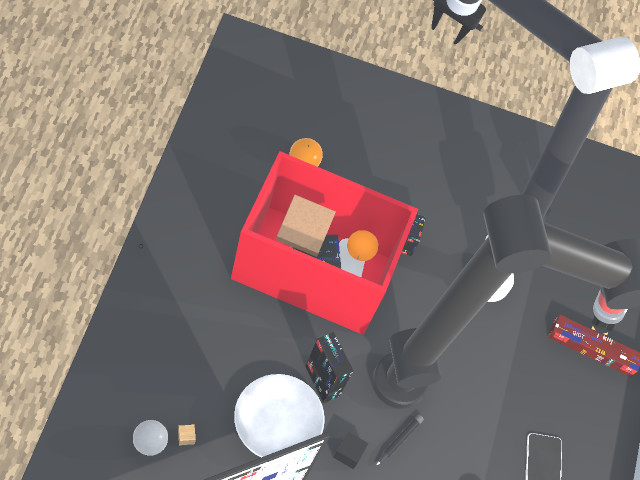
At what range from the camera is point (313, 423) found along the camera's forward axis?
226.8cm

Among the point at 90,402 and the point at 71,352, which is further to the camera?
the point at 71,352

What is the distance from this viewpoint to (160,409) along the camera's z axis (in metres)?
2.249

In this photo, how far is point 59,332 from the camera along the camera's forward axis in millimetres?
3018

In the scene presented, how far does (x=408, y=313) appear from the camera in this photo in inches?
95.50

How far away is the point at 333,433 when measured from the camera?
228.3 cm

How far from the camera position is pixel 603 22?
378.2 centimetres

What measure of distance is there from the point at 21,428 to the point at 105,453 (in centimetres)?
77.9

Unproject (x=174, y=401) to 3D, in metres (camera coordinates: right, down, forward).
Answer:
(-0.286, 0.318, 2.261)

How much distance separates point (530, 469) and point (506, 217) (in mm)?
774

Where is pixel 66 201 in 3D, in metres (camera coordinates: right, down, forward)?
(-0.704, -0.107, 3.189)

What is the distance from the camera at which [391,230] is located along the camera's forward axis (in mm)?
2374

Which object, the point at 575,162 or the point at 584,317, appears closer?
the point at 584,317

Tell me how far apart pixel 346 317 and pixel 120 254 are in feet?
1.595

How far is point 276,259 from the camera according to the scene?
7.363 ft

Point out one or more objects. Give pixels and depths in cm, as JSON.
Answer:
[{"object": "ball", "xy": [150, 437], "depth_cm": 215.5}, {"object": "block", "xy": [350, 450], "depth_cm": 222.6}]

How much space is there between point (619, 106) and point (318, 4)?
3.301ft

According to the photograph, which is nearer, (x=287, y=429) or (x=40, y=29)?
(x=287, y=429)
